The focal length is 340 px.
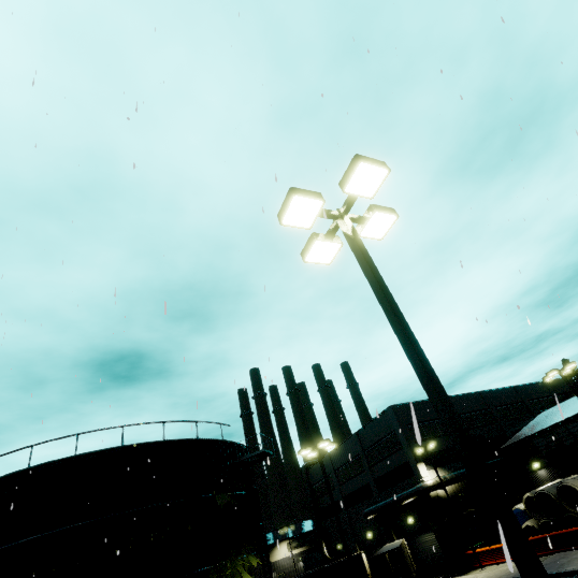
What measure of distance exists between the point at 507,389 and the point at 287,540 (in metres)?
50.9

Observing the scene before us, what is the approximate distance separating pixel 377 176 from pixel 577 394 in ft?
87.2

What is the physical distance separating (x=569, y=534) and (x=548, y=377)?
10725 millimetres

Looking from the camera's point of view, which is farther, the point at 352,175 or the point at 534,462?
the point at 534,462

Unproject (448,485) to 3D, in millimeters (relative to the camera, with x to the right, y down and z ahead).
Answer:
(15795, 19025, 33473)

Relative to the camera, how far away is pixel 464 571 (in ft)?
97.9

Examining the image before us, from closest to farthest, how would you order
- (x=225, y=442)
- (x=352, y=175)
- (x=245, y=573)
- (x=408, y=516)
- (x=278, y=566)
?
(x=352, y=175)
(x=245, y=573)
(x=225, y=442)
(x=408, y=516)
(x=278, y=566)

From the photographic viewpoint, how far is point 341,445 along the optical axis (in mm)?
47083

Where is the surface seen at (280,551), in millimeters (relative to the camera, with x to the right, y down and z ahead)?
(-1178, 49376, 66938)

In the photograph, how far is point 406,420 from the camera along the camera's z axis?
38265mm

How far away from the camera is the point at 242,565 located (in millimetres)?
18930

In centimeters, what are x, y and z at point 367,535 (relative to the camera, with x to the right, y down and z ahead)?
(964, 2921, 4154)

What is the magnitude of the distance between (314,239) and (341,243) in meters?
0.62

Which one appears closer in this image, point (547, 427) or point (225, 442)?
point (225, 442)

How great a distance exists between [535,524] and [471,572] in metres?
7.01

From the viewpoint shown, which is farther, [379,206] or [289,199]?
[379,206]

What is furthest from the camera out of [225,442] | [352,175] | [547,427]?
[547,427]

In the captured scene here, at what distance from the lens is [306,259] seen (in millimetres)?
7202

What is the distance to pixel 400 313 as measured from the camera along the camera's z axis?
5.16 metres

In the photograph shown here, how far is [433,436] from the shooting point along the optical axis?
125 feet

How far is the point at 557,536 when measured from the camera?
2416cm

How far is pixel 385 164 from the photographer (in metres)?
5.89

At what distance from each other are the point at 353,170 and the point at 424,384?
140 inches
